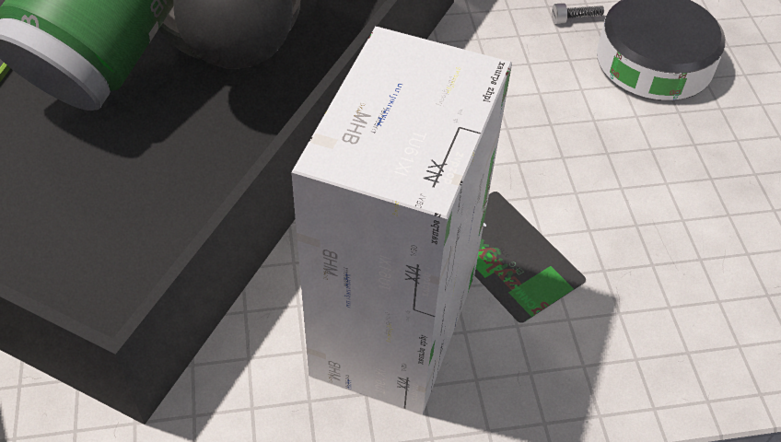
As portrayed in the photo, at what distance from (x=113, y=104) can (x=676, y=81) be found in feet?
1.269

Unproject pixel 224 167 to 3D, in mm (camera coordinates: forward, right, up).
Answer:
(596, -108, 35)

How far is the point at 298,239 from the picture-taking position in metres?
0.408

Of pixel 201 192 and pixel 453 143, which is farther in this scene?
pixel 201 192

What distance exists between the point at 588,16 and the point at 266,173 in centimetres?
31.6

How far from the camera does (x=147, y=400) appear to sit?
0.479 meters

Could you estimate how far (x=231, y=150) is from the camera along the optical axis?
605 mm

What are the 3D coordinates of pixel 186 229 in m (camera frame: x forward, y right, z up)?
(0.564, -0.125, -0.005)

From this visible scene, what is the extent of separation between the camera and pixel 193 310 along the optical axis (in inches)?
19.25

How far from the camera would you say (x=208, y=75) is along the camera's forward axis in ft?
2.127

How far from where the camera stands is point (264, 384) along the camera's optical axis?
50.4cm

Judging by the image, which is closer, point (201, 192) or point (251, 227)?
point (251, 227)

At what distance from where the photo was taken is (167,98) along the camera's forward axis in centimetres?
63.3

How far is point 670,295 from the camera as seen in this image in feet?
1.799

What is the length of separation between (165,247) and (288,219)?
0.076 meters

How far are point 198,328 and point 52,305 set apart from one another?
0.306ft

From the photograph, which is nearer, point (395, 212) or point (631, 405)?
point (395, 212)
